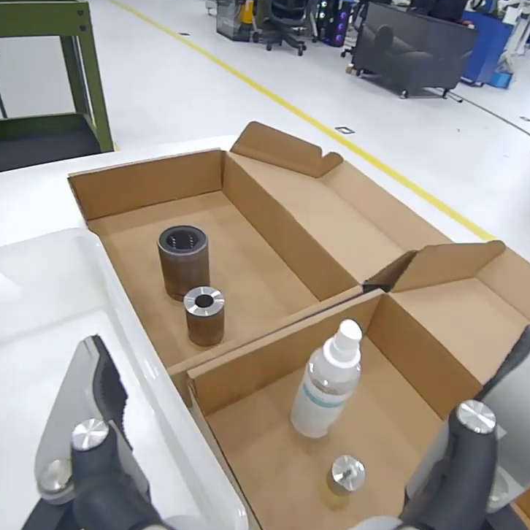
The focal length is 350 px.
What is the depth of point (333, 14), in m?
4.050
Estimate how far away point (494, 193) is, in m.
2.164
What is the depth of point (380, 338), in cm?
38.1
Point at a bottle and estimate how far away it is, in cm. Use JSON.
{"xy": [327, 391], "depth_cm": 25.1}
